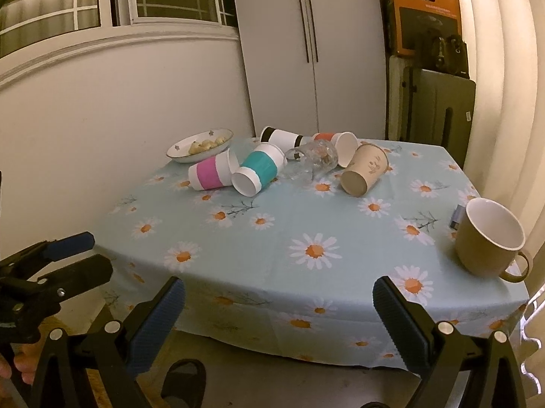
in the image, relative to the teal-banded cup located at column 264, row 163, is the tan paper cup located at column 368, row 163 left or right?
right

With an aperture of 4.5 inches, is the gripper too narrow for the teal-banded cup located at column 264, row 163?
no

